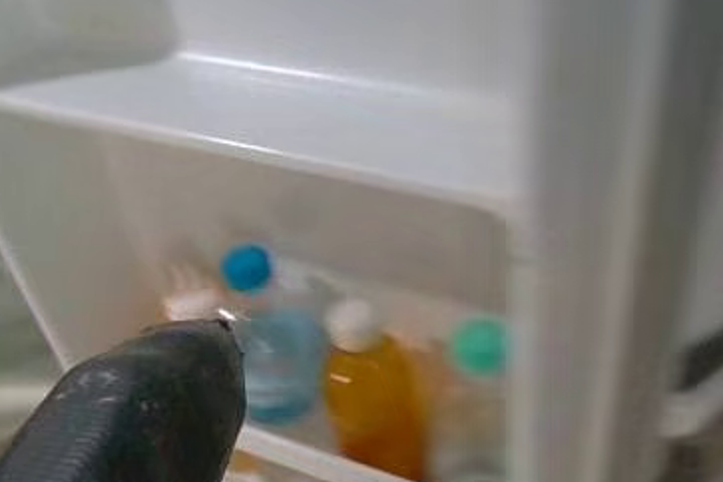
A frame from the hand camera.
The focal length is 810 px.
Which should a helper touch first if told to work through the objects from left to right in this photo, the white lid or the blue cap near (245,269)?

The blue cap

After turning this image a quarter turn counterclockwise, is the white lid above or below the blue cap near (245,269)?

Above

